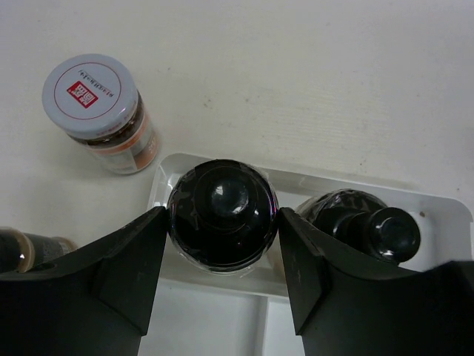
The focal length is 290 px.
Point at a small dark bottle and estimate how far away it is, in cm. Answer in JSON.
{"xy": [354, 216], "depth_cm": 14.8}
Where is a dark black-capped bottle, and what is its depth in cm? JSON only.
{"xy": [223, 204], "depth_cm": 12.3}
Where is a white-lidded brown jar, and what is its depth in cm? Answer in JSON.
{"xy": [91, 96], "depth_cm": 19.4}
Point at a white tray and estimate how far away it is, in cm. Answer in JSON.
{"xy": [443, 219], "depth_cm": 26.6}
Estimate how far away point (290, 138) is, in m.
0.30
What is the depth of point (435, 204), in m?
0.26
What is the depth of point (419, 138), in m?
0.31
